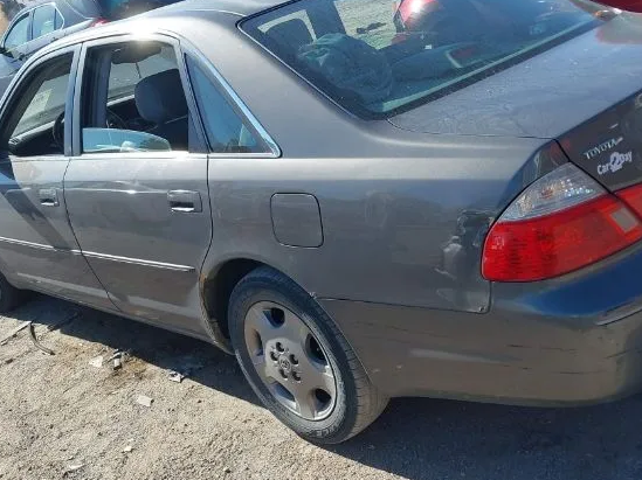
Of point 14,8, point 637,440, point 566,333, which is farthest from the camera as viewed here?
point 14,8

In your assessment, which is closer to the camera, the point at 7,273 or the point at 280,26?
the point at 280,26

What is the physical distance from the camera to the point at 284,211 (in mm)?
2724

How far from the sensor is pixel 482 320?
2329mm

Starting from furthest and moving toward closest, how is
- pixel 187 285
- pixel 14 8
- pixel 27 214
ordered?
pixel 14 8, pixel 27 214, pixel 187 285

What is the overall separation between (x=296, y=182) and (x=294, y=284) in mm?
373

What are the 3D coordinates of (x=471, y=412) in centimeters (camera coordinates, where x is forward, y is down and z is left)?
(318, 68, -59)

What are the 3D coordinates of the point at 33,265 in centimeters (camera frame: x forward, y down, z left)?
(445, 14, 156)

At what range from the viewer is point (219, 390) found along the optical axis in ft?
12.5

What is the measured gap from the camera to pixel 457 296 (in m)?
2.35

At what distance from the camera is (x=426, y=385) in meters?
2.64

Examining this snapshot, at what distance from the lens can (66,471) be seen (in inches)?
138

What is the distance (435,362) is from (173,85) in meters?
1.63

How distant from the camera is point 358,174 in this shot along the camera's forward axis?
98.7 inches

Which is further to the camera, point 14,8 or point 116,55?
point 14,8

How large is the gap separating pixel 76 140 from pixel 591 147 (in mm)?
2430

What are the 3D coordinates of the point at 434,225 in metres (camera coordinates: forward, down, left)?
(2.33, -0.04, -0.33)

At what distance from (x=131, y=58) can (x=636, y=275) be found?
2.44m

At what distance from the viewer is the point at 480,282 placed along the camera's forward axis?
2295 millimetres

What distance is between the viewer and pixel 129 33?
138 inches

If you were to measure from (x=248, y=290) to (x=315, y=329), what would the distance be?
0.33 meters

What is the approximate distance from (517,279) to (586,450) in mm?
912

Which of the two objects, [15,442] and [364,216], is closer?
[364,216]
